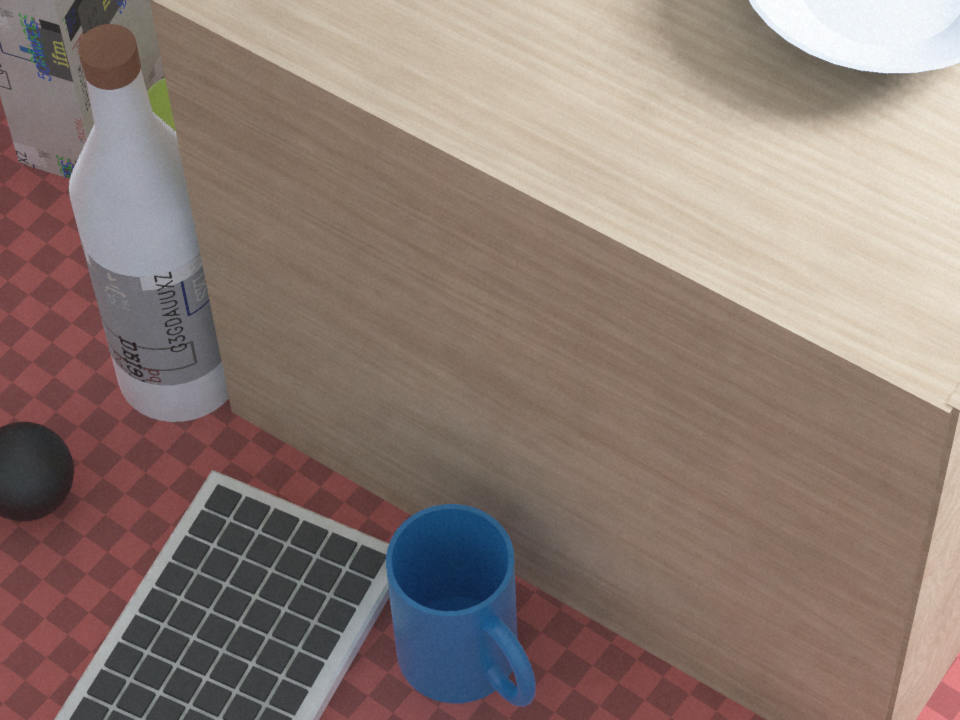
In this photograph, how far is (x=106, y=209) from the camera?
1.440 meters

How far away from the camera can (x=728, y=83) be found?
1.254m

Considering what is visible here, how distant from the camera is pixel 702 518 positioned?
4.435 ft

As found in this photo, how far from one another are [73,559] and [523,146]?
0.459m

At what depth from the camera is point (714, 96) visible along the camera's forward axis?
125.0 centimetres

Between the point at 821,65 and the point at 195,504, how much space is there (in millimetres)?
493

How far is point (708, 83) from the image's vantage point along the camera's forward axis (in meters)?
1.254

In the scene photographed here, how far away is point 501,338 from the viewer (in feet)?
4.387

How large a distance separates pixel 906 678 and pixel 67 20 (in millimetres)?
624

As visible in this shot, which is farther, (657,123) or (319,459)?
(319,459)

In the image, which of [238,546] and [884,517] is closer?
[884,517]

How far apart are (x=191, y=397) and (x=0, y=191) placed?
222 mm

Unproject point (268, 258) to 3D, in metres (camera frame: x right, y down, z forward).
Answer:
(-0.113, -0.054, 1.424)

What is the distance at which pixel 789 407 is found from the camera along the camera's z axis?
1.223m

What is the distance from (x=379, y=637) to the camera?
1.517 m

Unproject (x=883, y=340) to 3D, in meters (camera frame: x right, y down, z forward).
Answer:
(0.177, -0.009, 1.171)

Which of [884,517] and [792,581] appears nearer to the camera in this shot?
[884,517]
